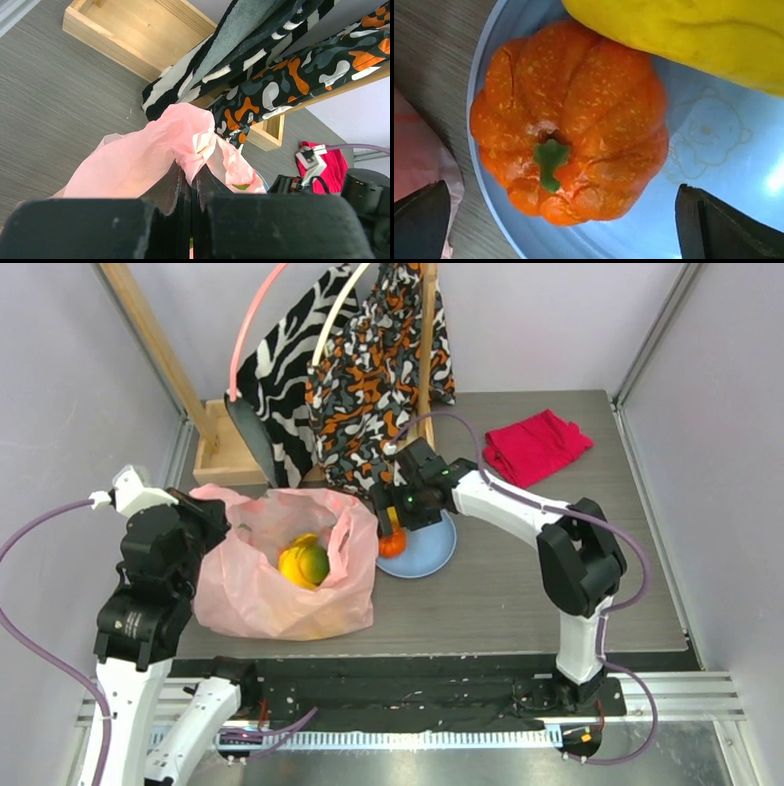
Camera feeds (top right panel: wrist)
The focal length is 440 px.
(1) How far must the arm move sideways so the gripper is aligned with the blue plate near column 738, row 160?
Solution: 0.07 meters to the right
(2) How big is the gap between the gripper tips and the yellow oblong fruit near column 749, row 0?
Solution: about 0.08 meters
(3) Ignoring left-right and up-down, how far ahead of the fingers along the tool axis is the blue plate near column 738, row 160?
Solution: about 0.03 meters
